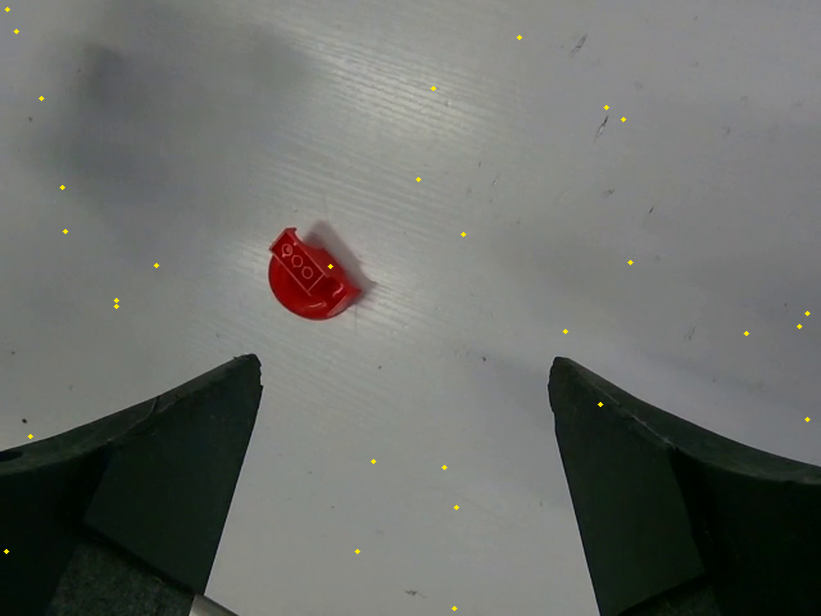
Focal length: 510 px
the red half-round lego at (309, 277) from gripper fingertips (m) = 0.125
